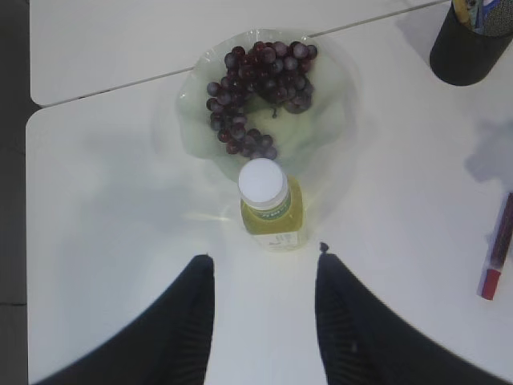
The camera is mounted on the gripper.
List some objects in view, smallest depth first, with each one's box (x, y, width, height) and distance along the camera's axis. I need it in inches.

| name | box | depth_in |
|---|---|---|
| bottle with white cap | [238, 158, 67, 93] | 12.6 |
| black pen holder | [430, 6, 83, 80] | 19.0 |
| bunch of dark grapes | [207, 42, 110, 118] | 19.3 |
| pale green bowl | [177, 29, 174, 151] | 21.4 |

